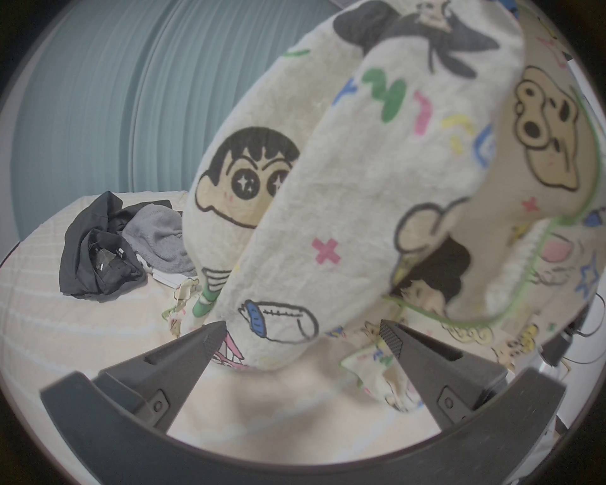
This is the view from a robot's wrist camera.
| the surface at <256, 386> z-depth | 15.0 cm |
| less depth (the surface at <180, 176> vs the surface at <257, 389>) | the surface at <257, 389> |
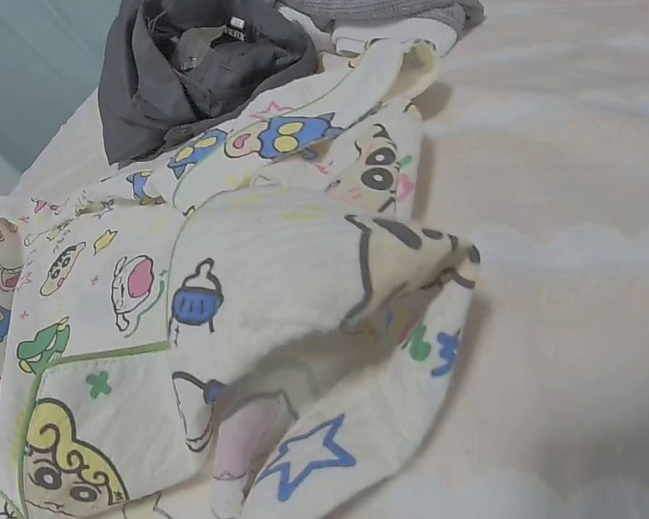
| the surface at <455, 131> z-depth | 16.4 cm |
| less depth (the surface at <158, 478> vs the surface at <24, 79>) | the surface at <158, 478> |
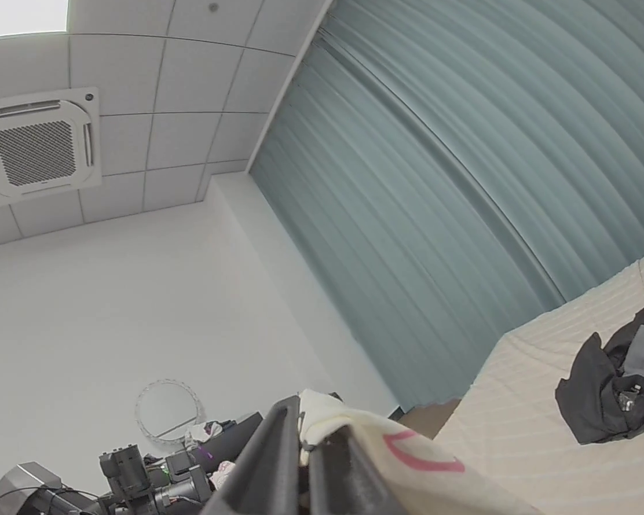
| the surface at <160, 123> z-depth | 201.0 cm |
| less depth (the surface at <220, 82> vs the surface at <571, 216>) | the surface at <571, 216> |
